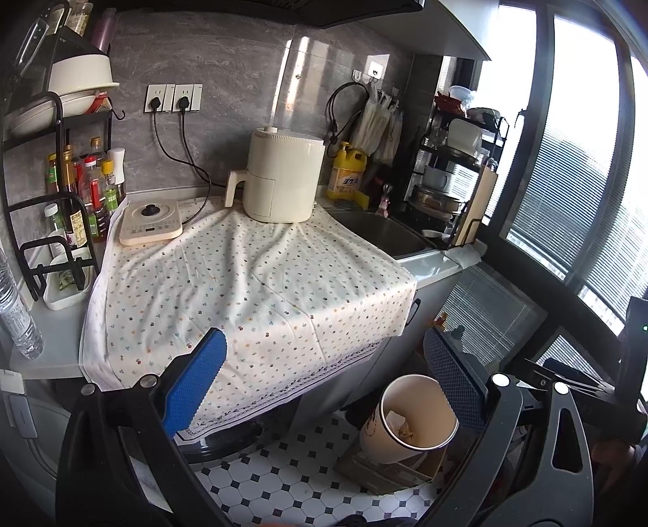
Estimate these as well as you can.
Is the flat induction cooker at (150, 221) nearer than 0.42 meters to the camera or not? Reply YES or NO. NO
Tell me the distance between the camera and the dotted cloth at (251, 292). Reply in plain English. The distance from the camera to the dotted cloth at (251, 292) is 0.451 meters.
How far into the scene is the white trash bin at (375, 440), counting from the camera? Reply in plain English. The white trash bin at (375, 440) appears at a camera distance of 0.539 meters.
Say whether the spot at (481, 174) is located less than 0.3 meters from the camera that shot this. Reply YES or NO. NO
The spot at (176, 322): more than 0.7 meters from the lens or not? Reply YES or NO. NO
